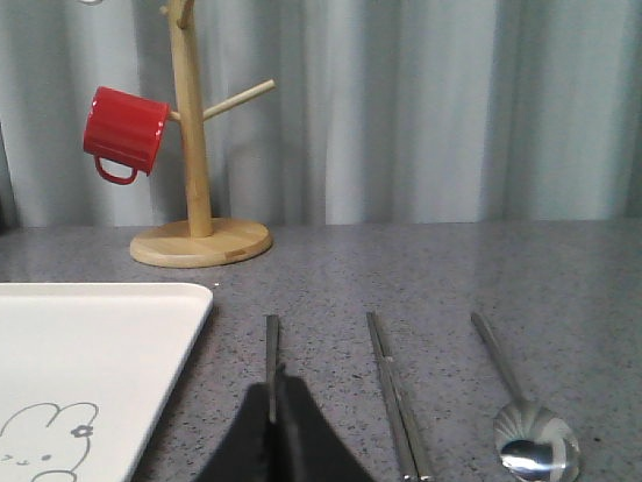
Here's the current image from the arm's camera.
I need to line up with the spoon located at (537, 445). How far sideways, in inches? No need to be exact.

5 inches right

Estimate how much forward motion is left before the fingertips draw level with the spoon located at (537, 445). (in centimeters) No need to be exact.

Around 13 centimeters

